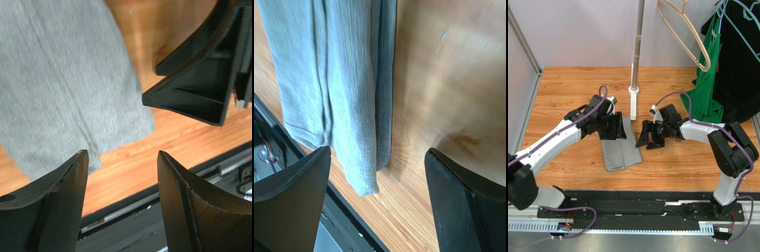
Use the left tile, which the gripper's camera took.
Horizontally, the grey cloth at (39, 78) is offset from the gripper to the left.
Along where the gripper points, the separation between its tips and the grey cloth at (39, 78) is 0.11 m.
